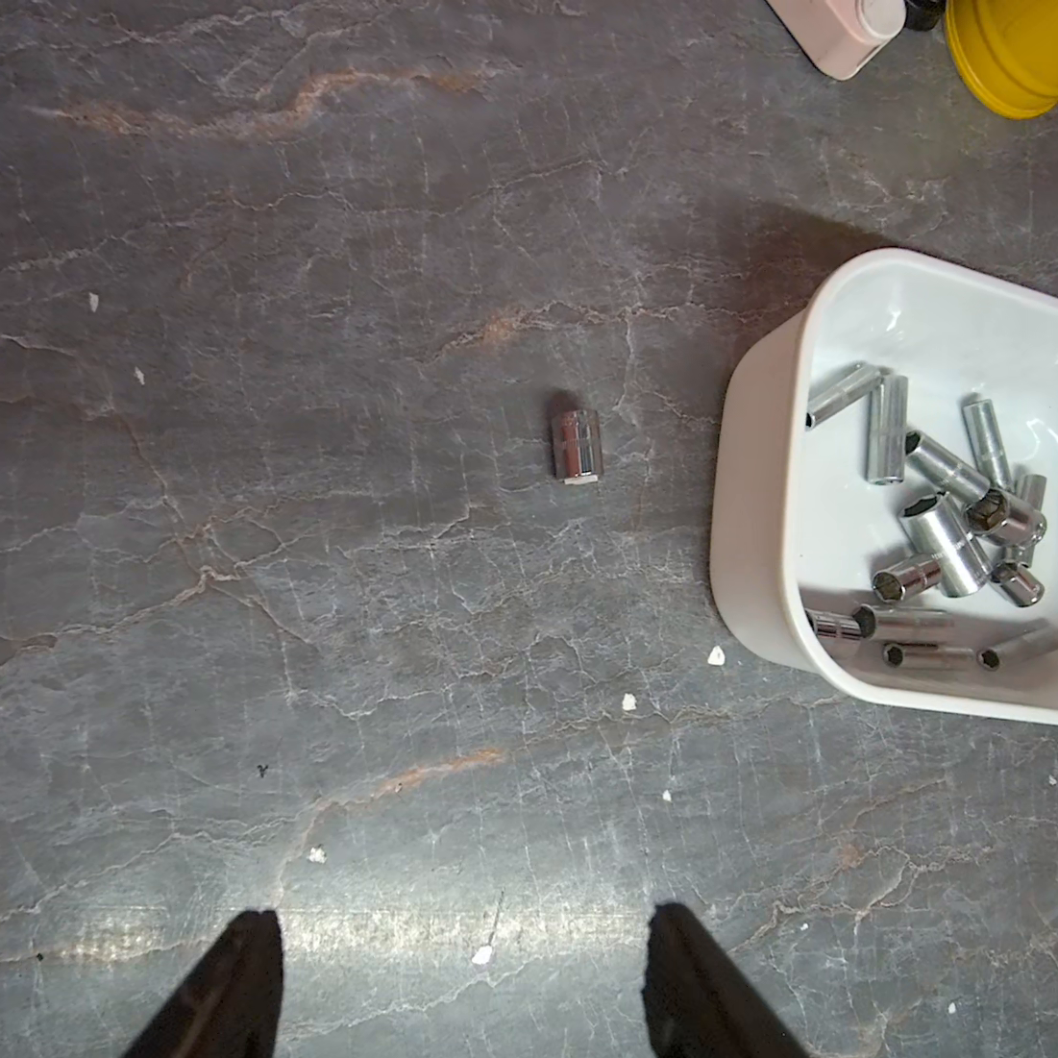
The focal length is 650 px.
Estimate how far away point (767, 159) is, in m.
0.313
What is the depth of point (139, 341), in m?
0.240
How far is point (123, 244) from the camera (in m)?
0.240
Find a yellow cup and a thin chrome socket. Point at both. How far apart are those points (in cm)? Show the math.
Yellow cup: pixel (1028, 50), depth ≈ 32.2 cm
Thin chrome socket: pixel (932, 518), depth ≈ 30.8 cm
Offset in the image plane ≈ 22.7 cm
Depth offset = 32.2 − 30.8 = 1.4 cm
Straight-line distance = √(offset in the image plane² + depth offset²) = √(22.7² + 1.4²) = 22.7 cm
